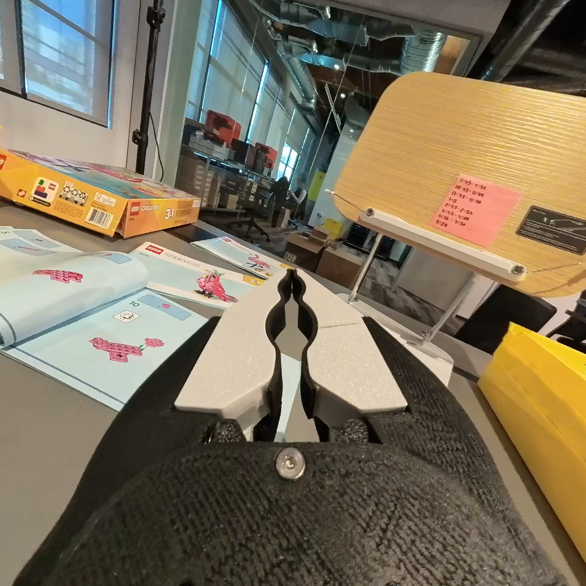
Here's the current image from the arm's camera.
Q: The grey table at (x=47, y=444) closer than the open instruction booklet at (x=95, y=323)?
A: yes
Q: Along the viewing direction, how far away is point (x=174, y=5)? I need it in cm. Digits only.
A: 240.0
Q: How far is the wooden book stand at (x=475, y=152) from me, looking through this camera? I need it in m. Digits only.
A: 0.330
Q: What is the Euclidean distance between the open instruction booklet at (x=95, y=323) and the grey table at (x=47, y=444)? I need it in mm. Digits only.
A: 103
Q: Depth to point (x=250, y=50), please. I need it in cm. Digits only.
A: 411.5
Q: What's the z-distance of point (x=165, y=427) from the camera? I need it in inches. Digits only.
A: 2.4
